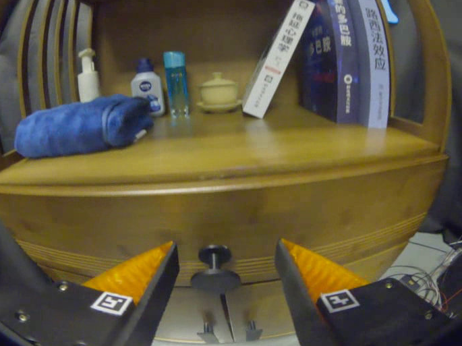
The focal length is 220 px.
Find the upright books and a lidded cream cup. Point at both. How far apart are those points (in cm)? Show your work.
Upright books: pixel (349, 55), depth ≈ 23.4 cm
Lidded cream cup: pixel (219, 92), depth ≈ 36.2 cm
Offset across the image ≈ 18.3 cm
Depth offset = 36.2 - 23.4 = 12.8 cm
Distance = sqrt(offset across the image^2 + depth offset^2) = sqrt(18.3^2 + 12.8^2) = 22.3 cm
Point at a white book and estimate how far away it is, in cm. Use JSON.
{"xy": [277, 59], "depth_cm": 28.5}
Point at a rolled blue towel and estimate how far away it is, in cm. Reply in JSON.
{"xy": [83, 126], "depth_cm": 19.3}
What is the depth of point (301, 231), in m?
0.166
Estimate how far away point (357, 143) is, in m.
0.191
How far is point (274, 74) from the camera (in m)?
0.295
